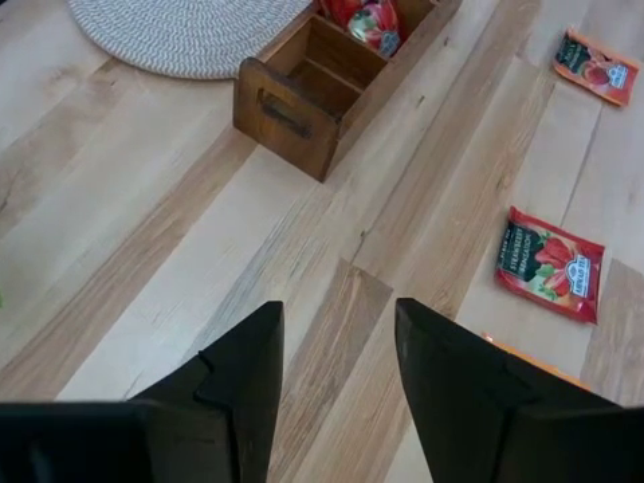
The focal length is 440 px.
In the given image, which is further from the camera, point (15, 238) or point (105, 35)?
point (105, 35)

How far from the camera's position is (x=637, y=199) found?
35.6 centimetres

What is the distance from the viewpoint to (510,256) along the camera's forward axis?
30.8cm

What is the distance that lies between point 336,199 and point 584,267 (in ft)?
0.600

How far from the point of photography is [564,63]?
1.313ft

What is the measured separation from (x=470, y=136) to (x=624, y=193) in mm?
133

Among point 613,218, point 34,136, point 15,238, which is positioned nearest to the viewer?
point 15,238

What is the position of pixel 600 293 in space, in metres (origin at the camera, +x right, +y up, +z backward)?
(0.197, -0.037, -0.315)

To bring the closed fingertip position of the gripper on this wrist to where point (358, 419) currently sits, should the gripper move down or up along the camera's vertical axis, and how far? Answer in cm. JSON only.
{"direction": "down", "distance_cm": 8.2}

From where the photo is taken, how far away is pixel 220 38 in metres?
0.333

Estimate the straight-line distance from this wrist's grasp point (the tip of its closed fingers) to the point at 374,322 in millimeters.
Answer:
170

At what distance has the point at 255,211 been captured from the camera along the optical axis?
289 millimetres

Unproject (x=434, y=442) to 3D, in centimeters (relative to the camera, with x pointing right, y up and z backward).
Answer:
(2.1, -3.8, -8.4)

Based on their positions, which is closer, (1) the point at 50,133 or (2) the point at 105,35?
(1) the point at 50,133

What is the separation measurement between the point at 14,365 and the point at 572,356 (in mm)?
337

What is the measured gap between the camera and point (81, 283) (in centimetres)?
24.9

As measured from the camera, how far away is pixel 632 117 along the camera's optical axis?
39.3 centimetres

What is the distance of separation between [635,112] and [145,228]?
42.3 cm

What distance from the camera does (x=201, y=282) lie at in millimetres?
263

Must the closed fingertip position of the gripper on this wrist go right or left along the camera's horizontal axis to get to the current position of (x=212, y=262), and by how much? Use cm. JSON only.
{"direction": "left", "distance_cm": 7.4}

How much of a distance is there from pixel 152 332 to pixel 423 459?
0.562ft

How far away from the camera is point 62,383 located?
227 mm

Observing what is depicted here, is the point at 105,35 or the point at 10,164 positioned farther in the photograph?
the point at 105,35

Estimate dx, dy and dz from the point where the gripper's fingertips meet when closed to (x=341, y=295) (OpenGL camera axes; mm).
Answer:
(7, -14, -167)

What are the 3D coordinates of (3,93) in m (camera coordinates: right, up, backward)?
(-0.219, 0.102, -0.287)

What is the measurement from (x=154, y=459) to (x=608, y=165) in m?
0.420

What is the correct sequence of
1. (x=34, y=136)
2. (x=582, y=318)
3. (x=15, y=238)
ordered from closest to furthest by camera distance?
(x=15, y=238), (x=34, y=136), (x=582, y=318)
